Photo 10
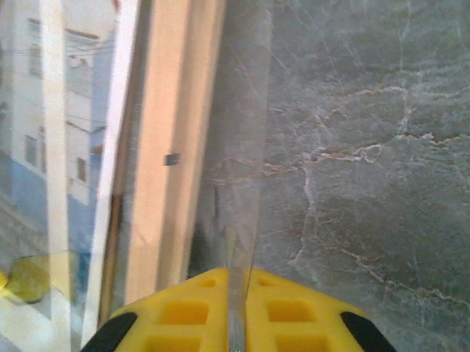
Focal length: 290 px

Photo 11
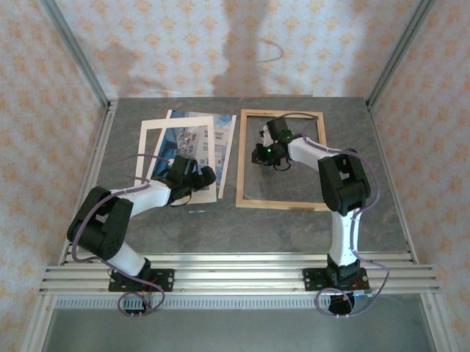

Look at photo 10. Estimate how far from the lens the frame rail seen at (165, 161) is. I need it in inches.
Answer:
4.3 in
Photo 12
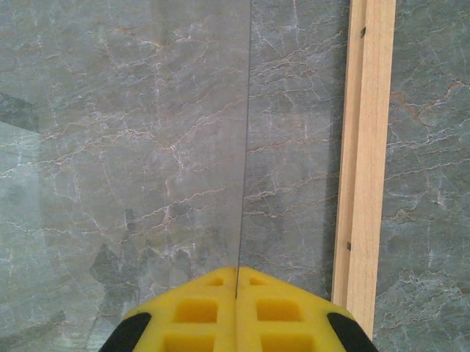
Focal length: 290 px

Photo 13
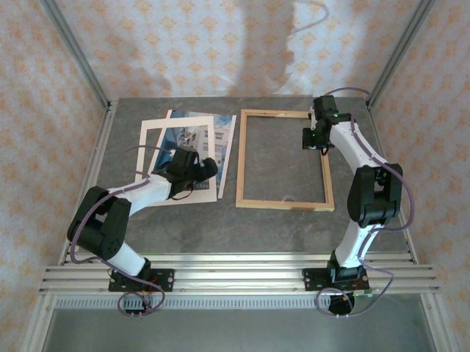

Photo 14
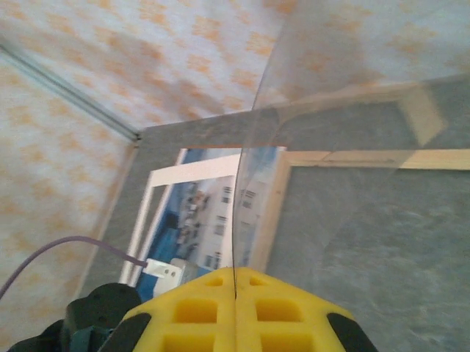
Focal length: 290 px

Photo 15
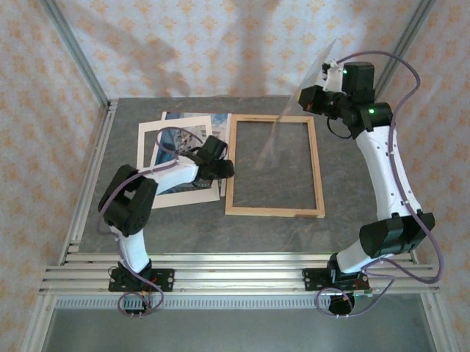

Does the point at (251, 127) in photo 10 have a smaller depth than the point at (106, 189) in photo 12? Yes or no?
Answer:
yes
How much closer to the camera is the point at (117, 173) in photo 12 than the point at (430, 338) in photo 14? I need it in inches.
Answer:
4.8 in
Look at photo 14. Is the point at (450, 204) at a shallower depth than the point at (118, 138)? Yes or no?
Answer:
yes
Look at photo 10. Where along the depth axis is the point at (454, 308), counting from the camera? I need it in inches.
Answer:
3.5 in
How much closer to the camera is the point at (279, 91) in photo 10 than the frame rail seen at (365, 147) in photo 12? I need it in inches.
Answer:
2.6 in
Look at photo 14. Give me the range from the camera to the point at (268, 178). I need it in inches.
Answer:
21.2 in
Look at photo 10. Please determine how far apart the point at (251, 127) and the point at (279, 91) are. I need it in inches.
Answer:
0.7 in
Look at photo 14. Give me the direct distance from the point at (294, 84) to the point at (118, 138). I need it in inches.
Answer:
24.1 in
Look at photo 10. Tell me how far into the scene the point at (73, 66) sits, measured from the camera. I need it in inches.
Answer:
6.9 in
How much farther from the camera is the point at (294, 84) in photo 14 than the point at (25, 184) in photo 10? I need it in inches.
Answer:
12.7 in
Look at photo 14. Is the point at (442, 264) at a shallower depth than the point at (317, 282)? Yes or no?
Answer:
yes
